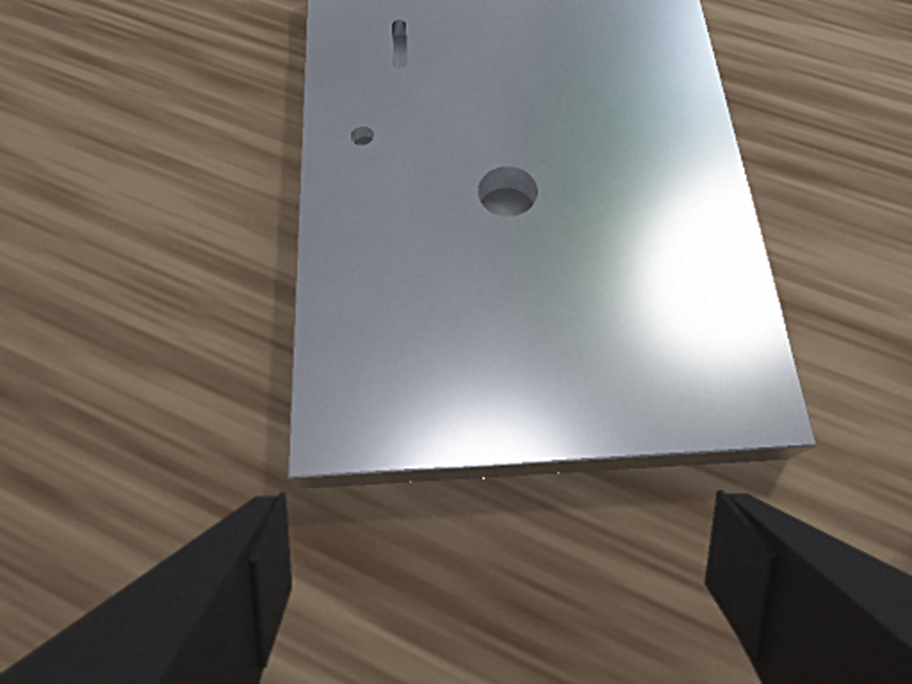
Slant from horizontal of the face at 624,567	0 degrees
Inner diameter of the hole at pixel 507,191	1.9 cm
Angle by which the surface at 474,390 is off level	0 degrees
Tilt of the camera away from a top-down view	22 degrees
